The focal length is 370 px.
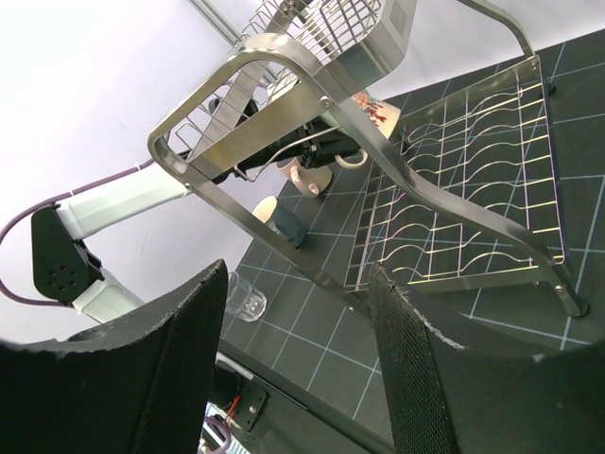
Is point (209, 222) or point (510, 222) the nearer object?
point (510, 222)

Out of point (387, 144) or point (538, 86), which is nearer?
point (387, 144)

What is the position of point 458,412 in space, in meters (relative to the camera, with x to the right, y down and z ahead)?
(0.028, 0.034, 0.066)

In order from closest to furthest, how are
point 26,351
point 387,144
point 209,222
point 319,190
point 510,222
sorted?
point 26,351
point 387,144
point 510,222
point 319,190
point 209,222

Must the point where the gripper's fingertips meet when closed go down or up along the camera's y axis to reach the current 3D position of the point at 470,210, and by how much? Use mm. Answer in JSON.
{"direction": "up", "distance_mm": 32}

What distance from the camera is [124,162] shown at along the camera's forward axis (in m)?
0.857

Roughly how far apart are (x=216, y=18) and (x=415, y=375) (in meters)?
1.078

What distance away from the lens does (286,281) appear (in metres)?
0.792

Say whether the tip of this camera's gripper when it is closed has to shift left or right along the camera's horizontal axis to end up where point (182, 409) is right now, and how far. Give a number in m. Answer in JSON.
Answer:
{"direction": "left", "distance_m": 0.029}

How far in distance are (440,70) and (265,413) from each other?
77.5 cm

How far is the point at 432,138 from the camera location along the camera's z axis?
68.6 cm

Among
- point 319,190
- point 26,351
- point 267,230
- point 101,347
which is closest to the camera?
point 26,351

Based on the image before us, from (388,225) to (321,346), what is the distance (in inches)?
9.51

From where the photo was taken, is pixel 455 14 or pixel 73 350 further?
pixel 455 14

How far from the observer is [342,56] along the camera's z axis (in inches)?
9.49

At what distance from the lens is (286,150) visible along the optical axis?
1.967ft

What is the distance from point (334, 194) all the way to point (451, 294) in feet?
1.345

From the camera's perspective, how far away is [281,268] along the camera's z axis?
0.835 meters

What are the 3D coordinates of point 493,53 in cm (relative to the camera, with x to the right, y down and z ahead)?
(37.1, -33.8, 71.5)

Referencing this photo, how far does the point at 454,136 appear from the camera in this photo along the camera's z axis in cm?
65.7

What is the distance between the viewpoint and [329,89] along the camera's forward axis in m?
0.247

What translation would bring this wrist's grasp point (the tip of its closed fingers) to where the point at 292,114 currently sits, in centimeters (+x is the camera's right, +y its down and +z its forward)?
(-0.6, -10.5, 14.0)

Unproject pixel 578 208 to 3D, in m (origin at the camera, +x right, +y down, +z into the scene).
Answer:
(0.339, -0.023, 0.453)

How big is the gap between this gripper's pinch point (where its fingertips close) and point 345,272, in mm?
544

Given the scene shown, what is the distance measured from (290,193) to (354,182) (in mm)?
239

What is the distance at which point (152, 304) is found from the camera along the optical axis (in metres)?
0.100

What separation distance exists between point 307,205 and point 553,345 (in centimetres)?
60.6
